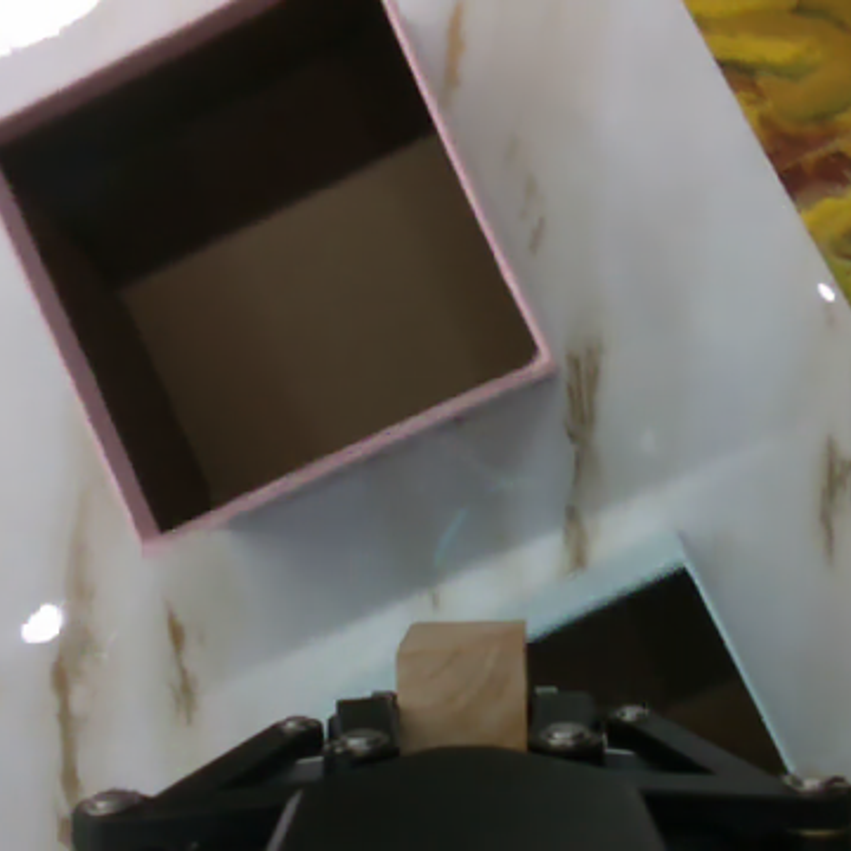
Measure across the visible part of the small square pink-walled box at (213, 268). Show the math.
Actual size ≈ 15.4 cm
Edge pixels: (58, 339), (458, 158)
Size in pixels = √((458 - 58)² + (339 - 158)²) = 439 px
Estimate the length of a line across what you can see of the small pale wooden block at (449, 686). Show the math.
Actual size ≈ 1.7 cm
Edge pixels: (398, 686), (525, 686)
Size in pixels = 525 - 398 = 127 px
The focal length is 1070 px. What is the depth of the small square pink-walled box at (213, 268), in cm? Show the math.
Depth = focal length · actual size / size in pixels = 1070 · 15.4 / 439 = 37.5 cm
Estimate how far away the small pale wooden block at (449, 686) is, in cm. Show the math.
Depth = focal length · actual size / size in pixels = 1070 · 1.7 / 127 = 14.3 cm
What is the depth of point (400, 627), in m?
0.400
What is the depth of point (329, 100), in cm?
39.8
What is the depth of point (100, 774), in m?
0.413
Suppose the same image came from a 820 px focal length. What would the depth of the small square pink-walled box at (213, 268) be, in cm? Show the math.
Depth = focal length · actual size / size in pixels = 820 · 15.4 / 439 = 28.8 cm
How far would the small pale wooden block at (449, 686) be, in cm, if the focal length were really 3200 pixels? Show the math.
Depth = focal length · actual size / size in pixels = 3200 · 1.7 / 127 = 42.8 cm
